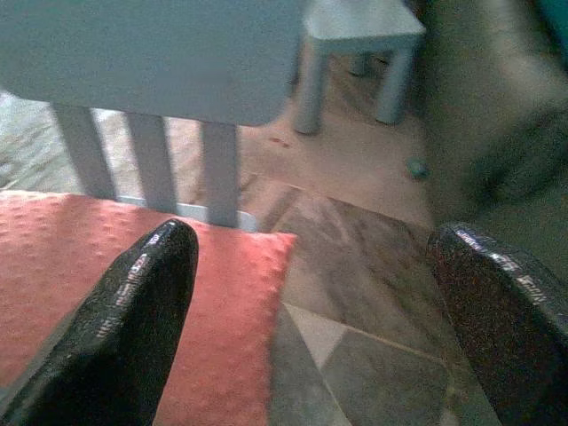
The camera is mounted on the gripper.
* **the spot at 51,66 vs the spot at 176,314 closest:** The spot at 176,314.
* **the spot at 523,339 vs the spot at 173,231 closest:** The spot at 523,339.
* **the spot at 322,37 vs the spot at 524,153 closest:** The spot at 524,153.
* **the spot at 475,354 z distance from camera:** 0.083 meters.
